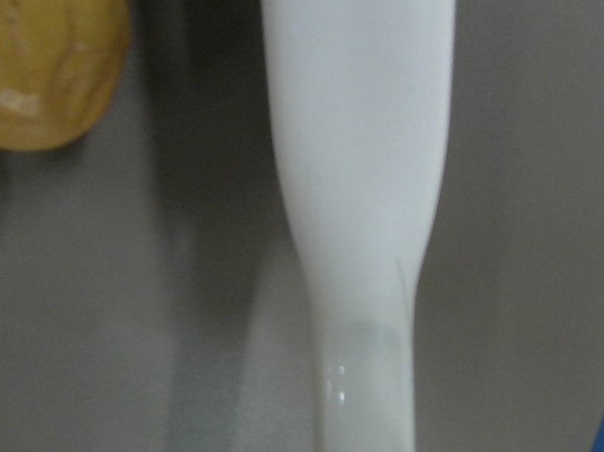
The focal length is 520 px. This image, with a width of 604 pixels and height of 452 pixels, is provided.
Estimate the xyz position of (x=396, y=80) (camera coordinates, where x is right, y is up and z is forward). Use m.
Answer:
(0.019, 0.029, 0.101)

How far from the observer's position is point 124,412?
0.615ft

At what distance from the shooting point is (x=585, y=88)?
195 mm

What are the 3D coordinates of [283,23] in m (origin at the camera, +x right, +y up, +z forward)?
(-0.004, 0.041, 0.104)

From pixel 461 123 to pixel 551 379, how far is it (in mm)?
136

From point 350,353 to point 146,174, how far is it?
9.0 cm

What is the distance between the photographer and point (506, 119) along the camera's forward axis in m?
0.19

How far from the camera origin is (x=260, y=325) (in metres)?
0.19

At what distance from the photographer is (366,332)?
0.11 metres

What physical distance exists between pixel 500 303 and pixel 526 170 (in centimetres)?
5.7

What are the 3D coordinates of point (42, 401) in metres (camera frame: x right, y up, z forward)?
(-0.088, -0.060, 0.178)

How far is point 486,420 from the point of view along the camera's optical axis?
23.6 cm

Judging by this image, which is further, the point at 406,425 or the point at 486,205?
the point at 486,205

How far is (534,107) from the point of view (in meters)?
0.19

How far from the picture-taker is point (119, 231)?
166 millimetres

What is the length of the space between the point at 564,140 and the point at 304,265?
0.14m

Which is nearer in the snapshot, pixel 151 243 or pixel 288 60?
pixel 288 60

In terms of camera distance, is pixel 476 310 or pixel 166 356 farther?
pixel 476 310

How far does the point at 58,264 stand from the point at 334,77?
113 millimetres

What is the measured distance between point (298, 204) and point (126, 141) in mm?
74

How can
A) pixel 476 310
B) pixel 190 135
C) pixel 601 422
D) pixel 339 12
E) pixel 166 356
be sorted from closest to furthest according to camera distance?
pixel 339 12, pixel 190 135, pixel 166 356, pixel 476 310, pixel 601 422

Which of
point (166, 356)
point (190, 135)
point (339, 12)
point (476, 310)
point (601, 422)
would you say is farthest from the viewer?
point (601, 422)

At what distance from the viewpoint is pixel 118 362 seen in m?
0.18
